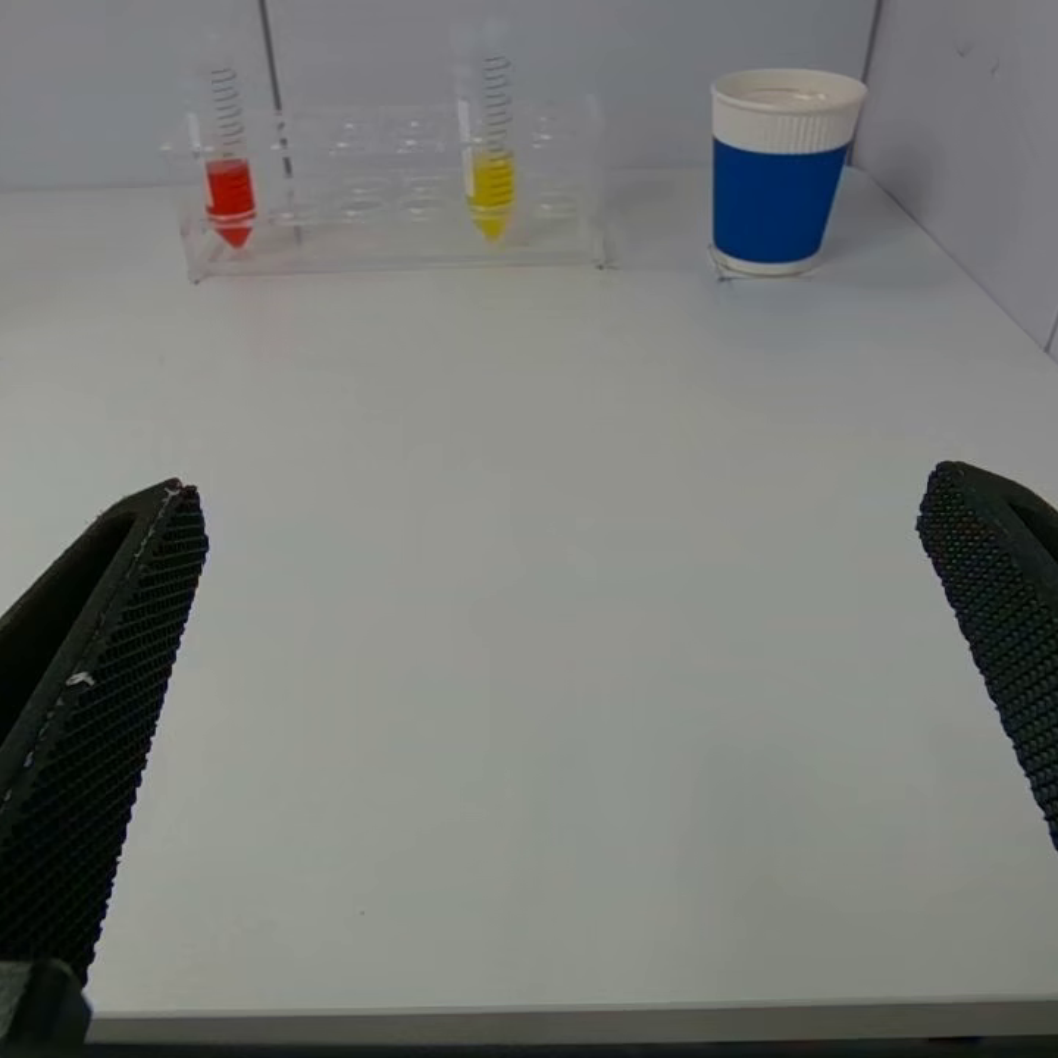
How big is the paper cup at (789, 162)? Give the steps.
Real size ≈ 10.9 cm
Edge pixels: (789, 69), (789, 274)
Size in the image = 274 − 69 = 205 px
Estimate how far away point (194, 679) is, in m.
0.30
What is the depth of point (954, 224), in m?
0.53
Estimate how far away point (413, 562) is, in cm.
34.0
